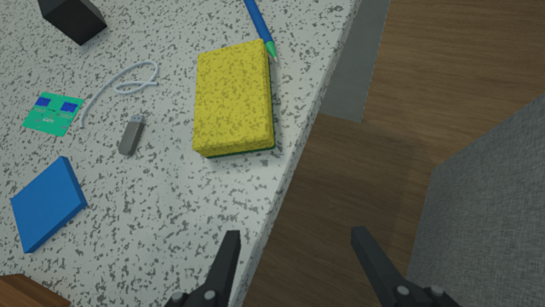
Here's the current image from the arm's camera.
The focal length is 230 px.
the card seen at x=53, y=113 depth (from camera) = 0.307 m
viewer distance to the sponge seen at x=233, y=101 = 0.211 m
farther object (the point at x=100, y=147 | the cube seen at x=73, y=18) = The cube seen at x=73, y=18
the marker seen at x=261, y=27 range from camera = 0.254 m
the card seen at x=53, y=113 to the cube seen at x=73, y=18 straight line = 0.132 m
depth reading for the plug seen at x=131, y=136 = 0.253 m
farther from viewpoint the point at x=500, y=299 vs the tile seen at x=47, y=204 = The point at x=500, y=299
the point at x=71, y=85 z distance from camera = 0.319 m
